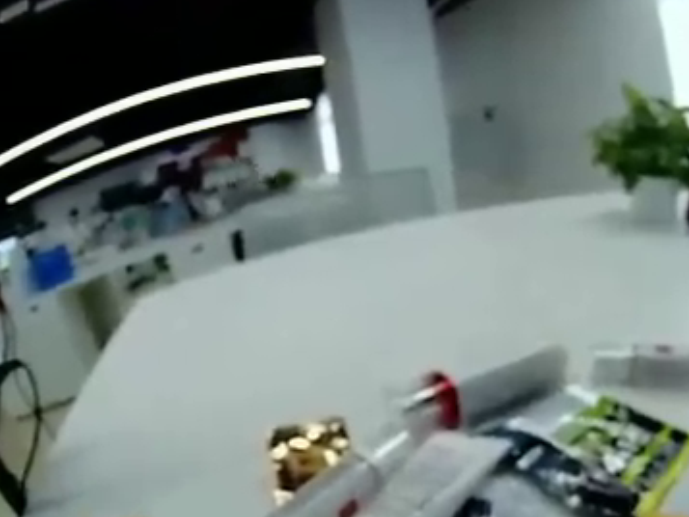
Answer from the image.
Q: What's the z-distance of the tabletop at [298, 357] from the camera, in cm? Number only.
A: 46.7
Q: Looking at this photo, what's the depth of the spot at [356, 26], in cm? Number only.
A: 252.6
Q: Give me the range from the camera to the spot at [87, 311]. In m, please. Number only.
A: 2.527
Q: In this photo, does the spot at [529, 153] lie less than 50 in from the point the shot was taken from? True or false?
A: False.
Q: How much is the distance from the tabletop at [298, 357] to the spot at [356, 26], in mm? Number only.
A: 2705
